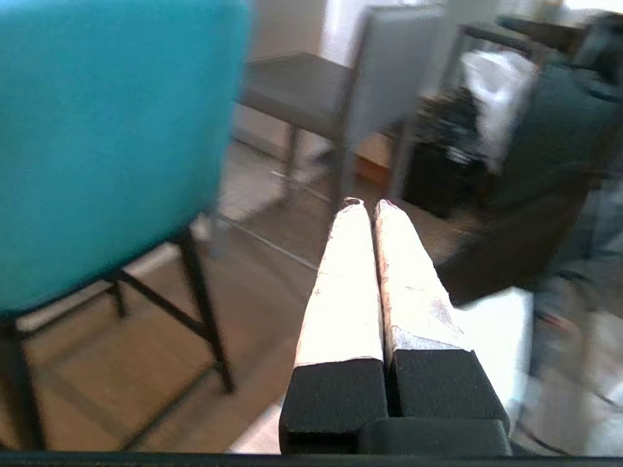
Question: What distance separates the spot at (448, 166) from the camera?
Answer: ~64.7 inches

Question: Could you estimate how far the spot at (271, 325) is from the camera?
Answer: ~46.2 inches

Question: Give me the direct distance from the spot at (288, 65) to the spot at (448, 166).
Answer: ~31.5 inches

Question: Camera distance of the spot at (110, 186)?
Answer: ~16.1 inches

Question: Tell me the distance from the camera to the spot at (177, 202).
Answer: ~20.1 inches

Question: Compute the depth of the spot at (288, 65) in camera coordinates.
Answer: ~45.7 inches

Question: Of the spot at (26, 33) and the spot at (148, 274), which sits deeper in the scene?
Answer: The spot at (148, 274)

